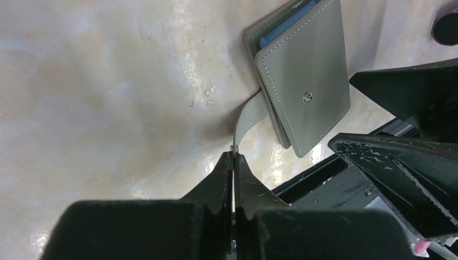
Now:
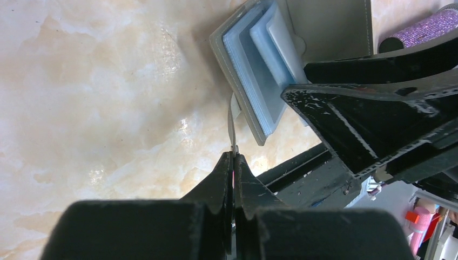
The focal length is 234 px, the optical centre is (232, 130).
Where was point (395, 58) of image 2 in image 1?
moved
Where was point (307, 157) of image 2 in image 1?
[328, 162]
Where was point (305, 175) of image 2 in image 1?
[324, 182]
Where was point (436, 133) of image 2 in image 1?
out of view
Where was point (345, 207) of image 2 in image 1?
on the gripper
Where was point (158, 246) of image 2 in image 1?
on the gripper
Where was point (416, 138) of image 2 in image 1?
out of view
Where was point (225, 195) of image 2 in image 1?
on the gripper
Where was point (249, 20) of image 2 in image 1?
moved
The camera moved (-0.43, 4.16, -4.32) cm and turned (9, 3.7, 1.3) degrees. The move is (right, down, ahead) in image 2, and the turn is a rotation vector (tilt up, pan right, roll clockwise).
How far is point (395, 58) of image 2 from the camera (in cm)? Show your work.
Same point in image 1: it moved, so can't triangulate
Estimated depth ≈ 16.2 cm
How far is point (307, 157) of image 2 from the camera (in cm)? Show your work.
Same point in image 1: (328, 162)
Lens distortion: small
Without the rotation = (328, 162) rotated by (-9, -3.7, -1.3) degrees = (315, 197)
Shift in y = 197 − 157 = 40 px
Pixels from centre = 197 − 130 = 67 px
Depth = (focal length × move down − pixels from centre × move ahead) ÷ shift = (234 × 4.16 − 67 × (-4.32)) ÷ 40 = (973.44 − (-289.44)) ÷ 40 = 1262.88 ÷ 40 = 31.6 cm
